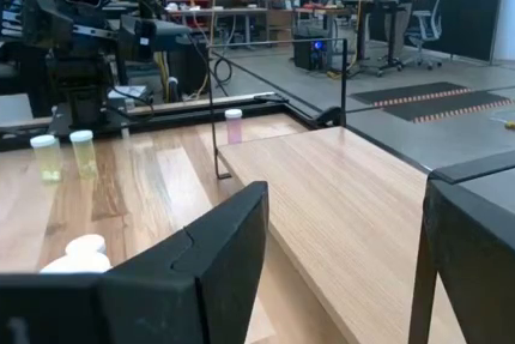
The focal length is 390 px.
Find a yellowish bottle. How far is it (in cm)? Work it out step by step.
Location: (80, 137)
Edges: (80, 130), (86, 178)
Size in pixels = √((86 - 80)² + (178 - 130)²) = 48 px
Real size ≈ 6.2 cm
Distance from the camera = focal length · real size / size in pixels = 390 · 6.2 / 48 = 50.4 cm
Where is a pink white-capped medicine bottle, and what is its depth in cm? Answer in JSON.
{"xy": [231, 113], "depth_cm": 57.4}
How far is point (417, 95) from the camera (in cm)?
276.0
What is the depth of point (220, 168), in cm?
51.5
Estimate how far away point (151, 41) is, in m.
0.578
